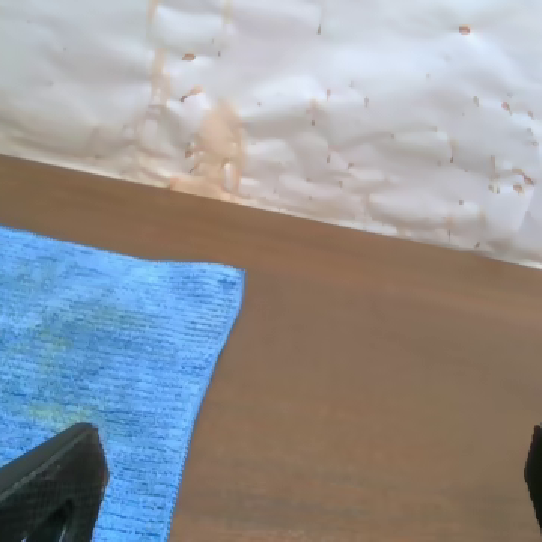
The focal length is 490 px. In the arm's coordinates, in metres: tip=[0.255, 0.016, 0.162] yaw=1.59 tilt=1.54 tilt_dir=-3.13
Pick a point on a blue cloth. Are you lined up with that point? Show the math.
Blue cloth: pixel (15, 333)
Going straight down, the gripper lands: below the picture
Offset right in the picture ≈ -0.184 m
Offset up in the picture ≈ 0.199 m
Picture right, in the arm's axes = (cos(yaw), sin(yaw)) = (cos(1.59), sin(1.59)) = (-0.019, 1.000)
Picture up, in the arm's axes = (-sin(yaw), cos(yaw)) = (-1.000, -0.019)
Move = offset right × picture right + offset up × picture up = -0.184 × (-0.019, 1.000) + 0.199 × (-1.000, -0.019) = (-0.196, -0.188) m
Target = tip + move = (0.255, 0.016) + (-0.196, -0.188) = (0.059, -0.172) m
Length of the move = √((-0.196)² + (-0.188)²) = 0.272 m
Lined up (within 0.02 m)? 0.272 ≥ 0.02, so no
